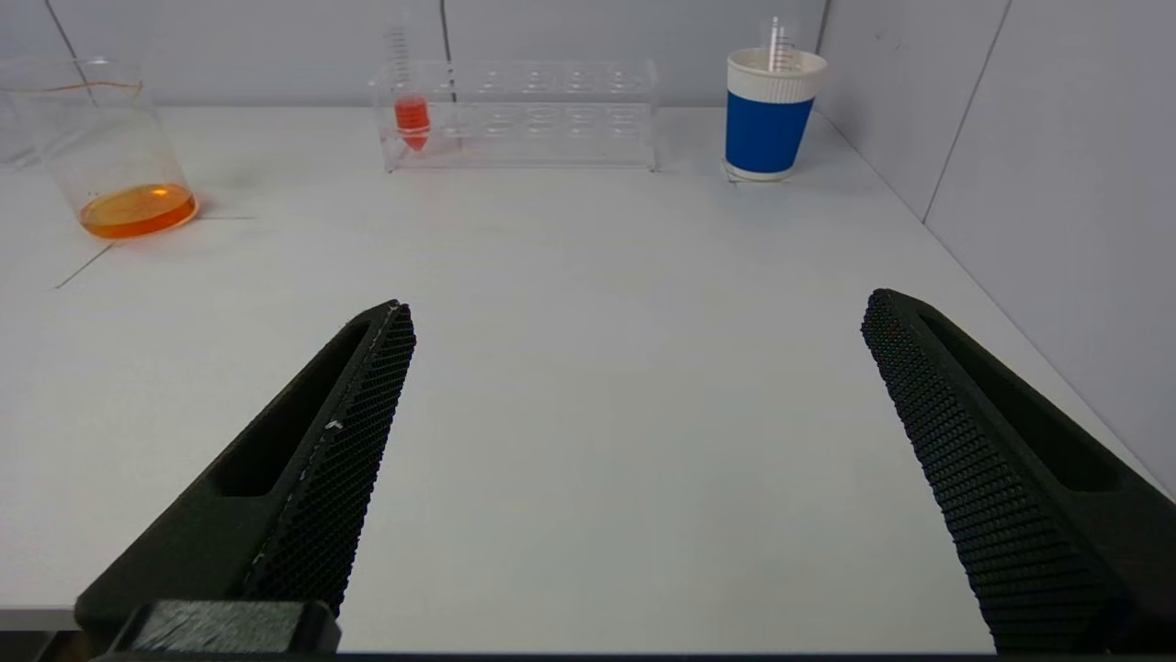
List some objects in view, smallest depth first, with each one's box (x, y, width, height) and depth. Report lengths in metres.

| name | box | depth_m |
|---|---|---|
| clear plastic cup | [0, 59, 198, 180] | 0.382 |
| orange liquid | [79, 184, 119, 55] | 0.421 |
| blue and white cup | [725, 48, 102, 133] | 0.459 |
| clear plastic tube | [765, 17, 33, 55] | 0.493 |
| clear plastic tube | [383, 10, 48, 142] | 0.503 |
| orange liquid | [394, 95, 36, 57] | 0.504 |
| clear test tube rack | [369, 60, 288, 112] | 0.540 |

